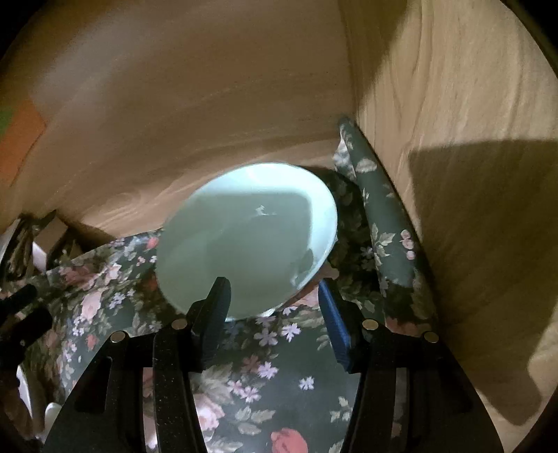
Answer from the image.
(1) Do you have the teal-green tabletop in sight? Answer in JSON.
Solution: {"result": false}
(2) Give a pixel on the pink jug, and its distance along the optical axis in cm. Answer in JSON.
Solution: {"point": null, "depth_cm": null}
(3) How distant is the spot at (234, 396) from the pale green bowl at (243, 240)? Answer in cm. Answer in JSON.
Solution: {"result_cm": 14.1}
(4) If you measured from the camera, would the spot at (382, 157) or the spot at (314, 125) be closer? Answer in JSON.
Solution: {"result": "spot at (382, 157)"}
